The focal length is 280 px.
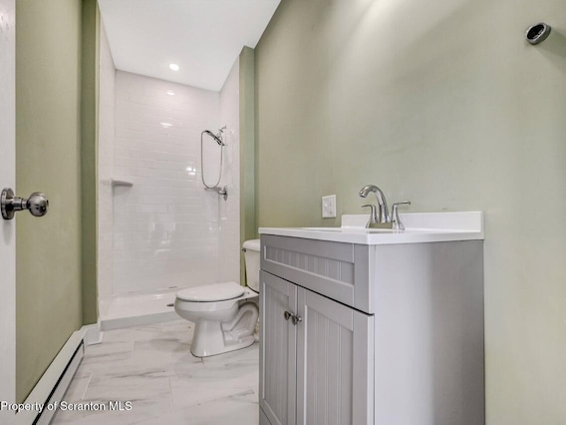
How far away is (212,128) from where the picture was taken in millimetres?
3298

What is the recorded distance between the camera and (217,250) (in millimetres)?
3278

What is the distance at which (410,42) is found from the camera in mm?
1025

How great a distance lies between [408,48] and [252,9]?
1513mm

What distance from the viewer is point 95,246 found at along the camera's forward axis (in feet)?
6.56

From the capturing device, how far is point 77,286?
6.09ft

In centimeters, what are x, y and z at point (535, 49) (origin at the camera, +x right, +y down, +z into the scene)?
(63, -41, 70)

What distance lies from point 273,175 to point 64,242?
1.37 m

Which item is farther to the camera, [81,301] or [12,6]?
[81,301]

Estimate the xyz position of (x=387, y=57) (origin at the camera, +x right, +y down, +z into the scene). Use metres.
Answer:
(0.42, -0.62, 1.12)

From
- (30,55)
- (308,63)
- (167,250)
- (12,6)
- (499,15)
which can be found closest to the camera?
(12,6)

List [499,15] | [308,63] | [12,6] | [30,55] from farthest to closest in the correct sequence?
[308,63] → [30,55] → [499,15] → [12,6]

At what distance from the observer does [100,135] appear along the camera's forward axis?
2175 millimetres

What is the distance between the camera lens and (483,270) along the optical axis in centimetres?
80

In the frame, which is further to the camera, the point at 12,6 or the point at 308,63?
the point at 308,63

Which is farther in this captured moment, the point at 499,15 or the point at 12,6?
the point at 499,15

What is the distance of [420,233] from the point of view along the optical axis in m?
0.68

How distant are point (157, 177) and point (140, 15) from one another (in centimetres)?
146

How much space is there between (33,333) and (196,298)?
0.77 m

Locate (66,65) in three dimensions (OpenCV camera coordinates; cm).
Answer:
(-128, -86, 162)

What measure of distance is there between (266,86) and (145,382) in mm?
2162

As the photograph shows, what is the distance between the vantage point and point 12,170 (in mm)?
619

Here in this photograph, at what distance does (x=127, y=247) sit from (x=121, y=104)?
148cm
